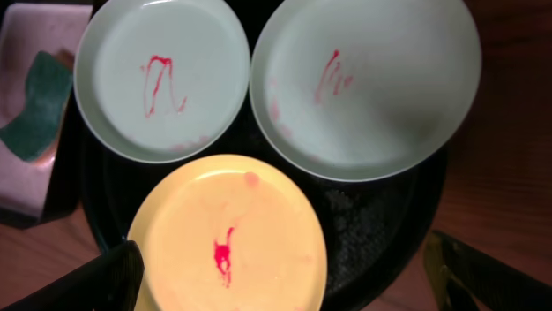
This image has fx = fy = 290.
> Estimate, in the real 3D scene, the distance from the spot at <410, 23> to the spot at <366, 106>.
roughly 7.8 cm
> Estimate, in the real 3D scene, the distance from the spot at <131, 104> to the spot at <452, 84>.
roughly 30.3 cm
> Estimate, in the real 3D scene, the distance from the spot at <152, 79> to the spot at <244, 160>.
roughly 13.7 cm
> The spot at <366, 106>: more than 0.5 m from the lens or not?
No
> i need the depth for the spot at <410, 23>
It's roughly 24.1 cm from the lens.
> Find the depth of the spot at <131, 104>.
The spot at <131, 104> sits about 30.2 cm away.
